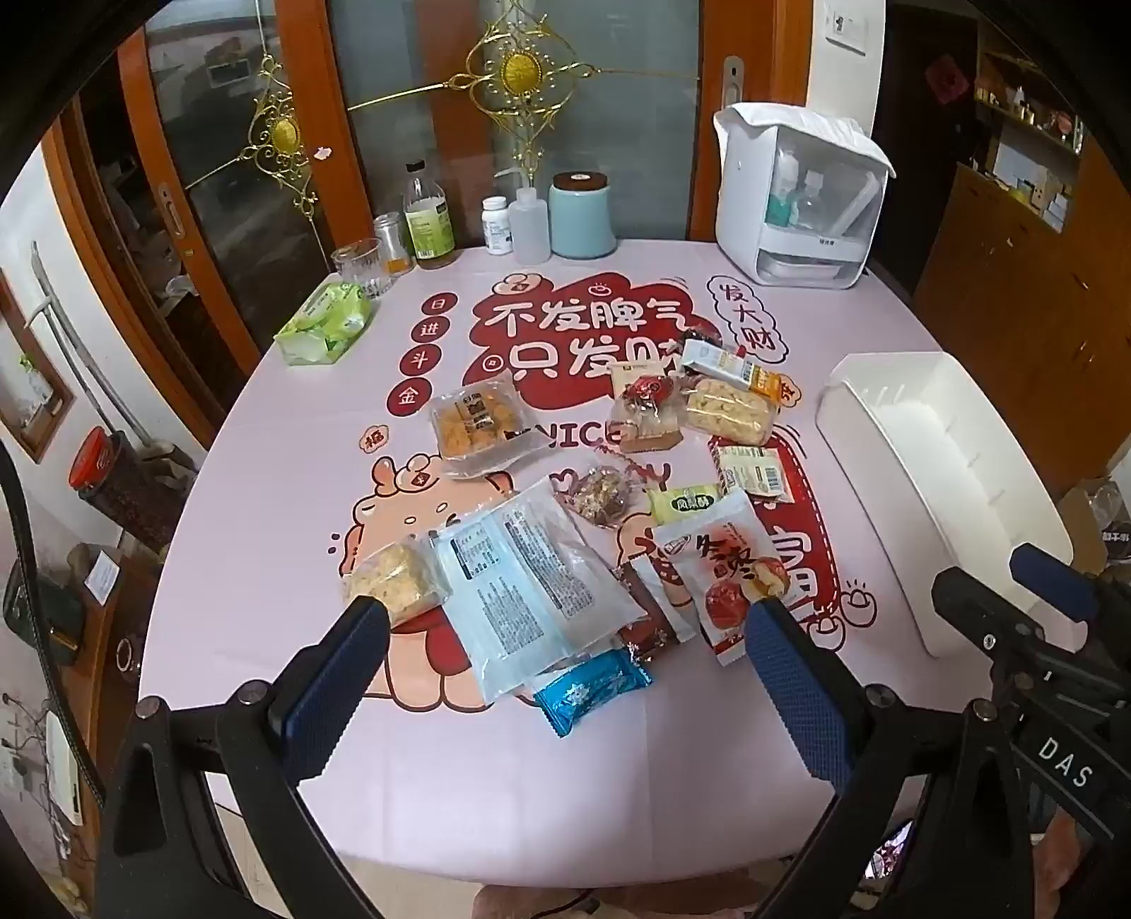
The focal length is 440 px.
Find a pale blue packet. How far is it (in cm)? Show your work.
Pixel: (524, 573)
Opposite edges: (452, 624), (595, 553)
Size in pixels = √((595 − 452)² + (624 − 553)²) = 160 px
Real size ≈ 12.0 cm
Depth = focal length × real size ÷ size in pixels = 440 × 12.0 ÷ 160 = 33.0 cm
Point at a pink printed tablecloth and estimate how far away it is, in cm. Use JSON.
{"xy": [234, 538], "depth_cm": 36.7}
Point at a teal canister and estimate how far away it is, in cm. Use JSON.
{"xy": [582, 216], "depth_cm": 57.4}
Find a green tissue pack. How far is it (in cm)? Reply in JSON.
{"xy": [326, 322], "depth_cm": 51.7}
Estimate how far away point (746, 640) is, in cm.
10.5
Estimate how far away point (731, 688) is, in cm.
27.6
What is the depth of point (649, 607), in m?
0.304
